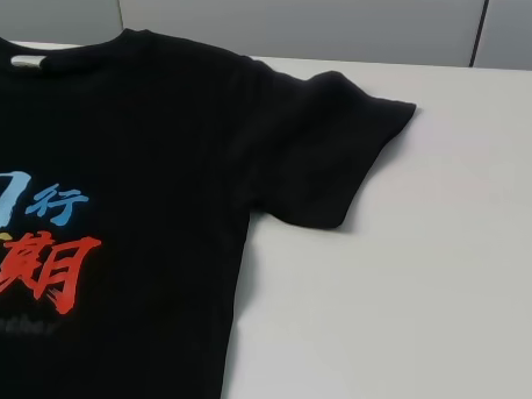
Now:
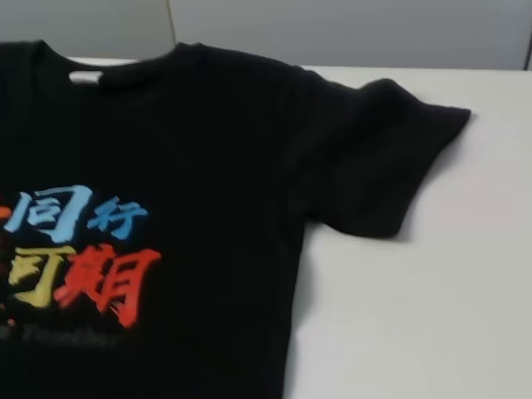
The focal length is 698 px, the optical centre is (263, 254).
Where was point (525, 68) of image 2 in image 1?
[470, 65]
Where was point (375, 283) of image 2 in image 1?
[319, 272]
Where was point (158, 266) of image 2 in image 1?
[98, 254]
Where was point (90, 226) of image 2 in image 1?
[27, 212]
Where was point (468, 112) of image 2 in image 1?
[414, 106]
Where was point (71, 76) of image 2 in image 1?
[13, 60]
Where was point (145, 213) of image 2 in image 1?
[86, 200]
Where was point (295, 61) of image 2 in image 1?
[244, 52]
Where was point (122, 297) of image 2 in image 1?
[60, 284]
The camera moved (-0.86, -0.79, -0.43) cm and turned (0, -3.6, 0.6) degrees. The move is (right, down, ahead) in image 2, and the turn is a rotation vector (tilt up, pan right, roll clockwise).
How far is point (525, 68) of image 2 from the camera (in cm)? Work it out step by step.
Match in image 1: (470, 65)
Lens distortion: small
Corrected for the turn = (470, 65) rotated by (0, 3.6, -0.6) degrees = (517, 59)
Parallax in y = 59 - 68 = -9 px, too small to triangulate
Depth ~ 73.5 cm
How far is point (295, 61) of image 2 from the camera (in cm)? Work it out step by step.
Match in image 1: (244, 52)
Lens distortion: small
Corrected for the turn = (244, 52) rotated by (0, 3.6, -0.6) degrees = (286, 52)
Parallax in x = 286 - 295 = -9 px, too small to triangulate
Depth ~ 78.9 cm
